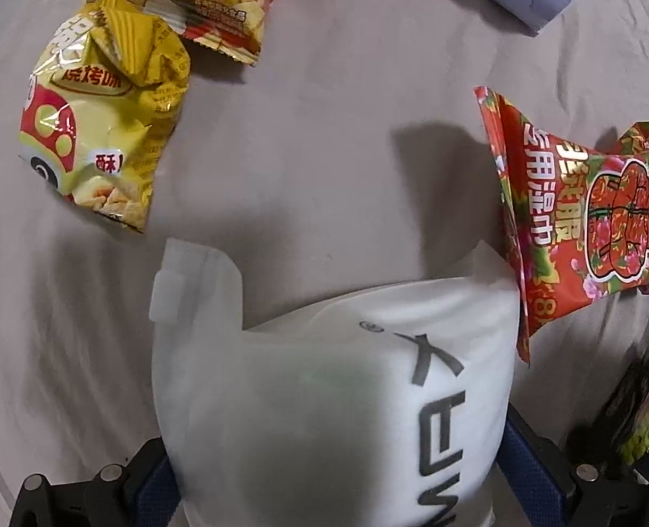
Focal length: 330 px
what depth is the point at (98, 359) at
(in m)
0.128
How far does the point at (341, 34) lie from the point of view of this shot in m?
0.119
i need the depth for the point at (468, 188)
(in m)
0.127
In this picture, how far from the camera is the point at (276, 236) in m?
0.127
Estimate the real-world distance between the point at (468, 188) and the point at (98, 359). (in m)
0.188
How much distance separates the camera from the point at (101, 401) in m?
0.130
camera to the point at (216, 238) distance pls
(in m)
0.126
